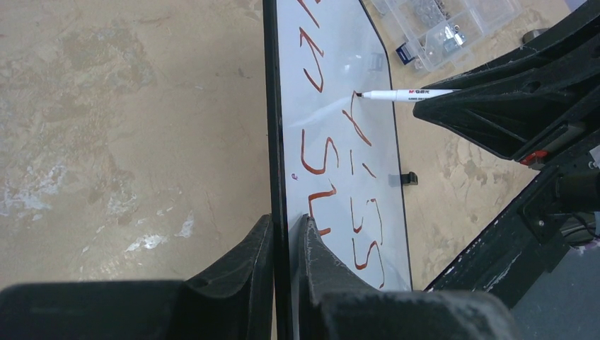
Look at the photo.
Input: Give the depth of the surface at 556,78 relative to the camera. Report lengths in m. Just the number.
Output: 0.170
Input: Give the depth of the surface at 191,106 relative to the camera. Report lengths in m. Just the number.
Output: 0.344
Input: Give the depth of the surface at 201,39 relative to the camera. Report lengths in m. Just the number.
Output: 0.356
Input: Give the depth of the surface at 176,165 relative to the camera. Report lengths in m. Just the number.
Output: 0.332
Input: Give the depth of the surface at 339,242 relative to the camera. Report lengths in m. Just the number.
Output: 0.184
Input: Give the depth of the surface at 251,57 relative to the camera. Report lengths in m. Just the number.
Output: 0.373
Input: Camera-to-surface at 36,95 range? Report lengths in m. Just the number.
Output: 0.300
